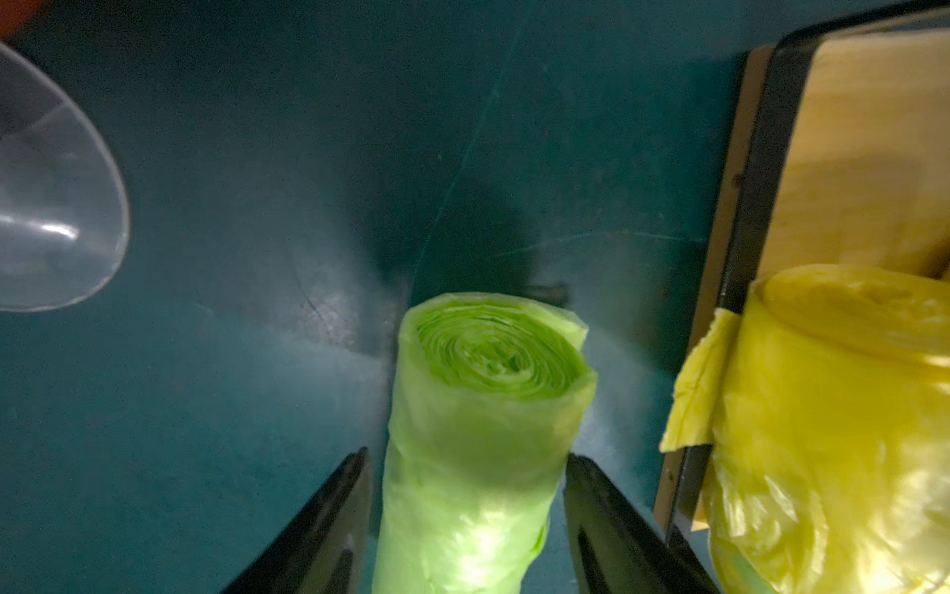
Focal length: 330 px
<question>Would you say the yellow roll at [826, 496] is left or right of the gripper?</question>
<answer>right</answer>
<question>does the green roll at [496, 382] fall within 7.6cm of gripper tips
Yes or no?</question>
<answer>yes</answer>
